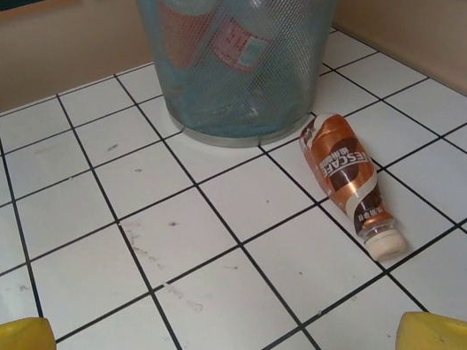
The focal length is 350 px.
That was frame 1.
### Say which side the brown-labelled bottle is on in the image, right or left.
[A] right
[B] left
[A]

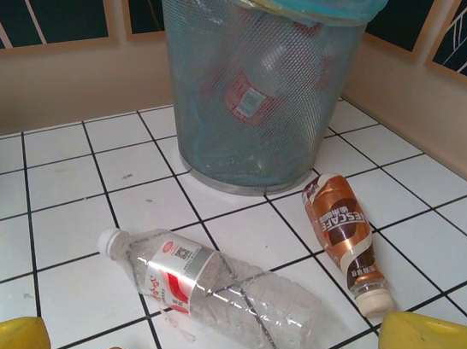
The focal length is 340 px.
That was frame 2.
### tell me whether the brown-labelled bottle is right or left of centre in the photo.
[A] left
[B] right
[B]

